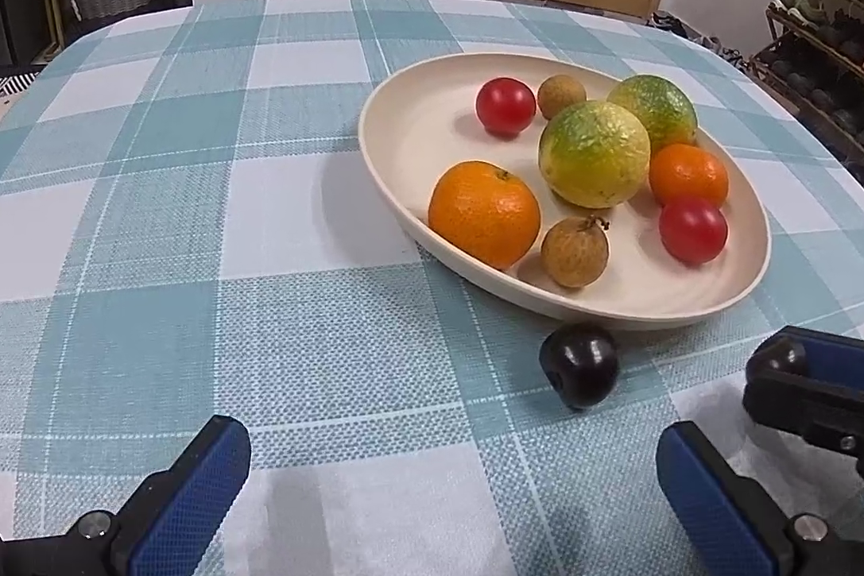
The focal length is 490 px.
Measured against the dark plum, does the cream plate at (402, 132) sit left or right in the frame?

Left

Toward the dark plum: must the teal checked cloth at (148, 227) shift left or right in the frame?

Right

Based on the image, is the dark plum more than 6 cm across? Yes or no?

No

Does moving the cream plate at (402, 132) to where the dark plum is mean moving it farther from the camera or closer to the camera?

Closer

